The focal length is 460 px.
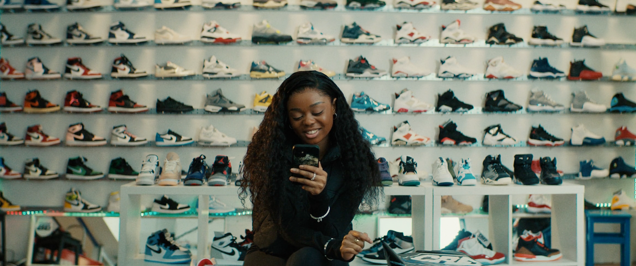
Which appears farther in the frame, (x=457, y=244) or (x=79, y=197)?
(x=79, y=197)

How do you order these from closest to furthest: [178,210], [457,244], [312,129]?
[312,129] → [457,244] → [178,210]

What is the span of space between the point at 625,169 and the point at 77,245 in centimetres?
471

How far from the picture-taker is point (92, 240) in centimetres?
379

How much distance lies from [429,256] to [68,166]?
11.6ft

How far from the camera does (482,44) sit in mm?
4176

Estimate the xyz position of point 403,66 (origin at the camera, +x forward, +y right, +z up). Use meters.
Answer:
(4.07, 0.76, 0.59)

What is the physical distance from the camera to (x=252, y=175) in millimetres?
1791

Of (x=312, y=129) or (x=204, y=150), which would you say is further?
(x=204, y=150)

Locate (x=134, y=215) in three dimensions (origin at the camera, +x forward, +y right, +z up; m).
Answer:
(2.53, -1.02, -0.46)

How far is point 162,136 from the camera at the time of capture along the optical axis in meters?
3.98

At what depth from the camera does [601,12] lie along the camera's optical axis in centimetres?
423

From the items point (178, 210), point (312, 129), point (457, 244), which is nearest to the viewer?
point (312, 129)

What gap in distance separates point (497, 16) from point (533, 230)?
197 centimetres

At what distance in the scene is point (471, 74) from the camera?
4.06 meters

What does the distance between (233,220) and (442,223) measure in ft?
5.80

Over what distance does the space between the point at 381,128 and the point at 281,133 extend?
8.45 ft

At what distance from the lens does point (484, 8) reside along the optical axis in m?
4.16

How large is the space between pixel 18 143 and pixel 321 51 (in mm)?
2814

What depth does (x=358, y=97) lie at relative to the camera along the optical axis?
13.2 ft

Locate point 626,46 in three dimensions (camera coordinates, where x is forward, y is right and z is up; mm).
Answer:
(4224, 2842, 800)

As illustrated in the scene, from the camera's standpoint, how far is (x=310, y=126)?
5.34ft

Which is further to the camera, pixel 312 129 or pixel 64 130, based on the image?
pixel 64 130
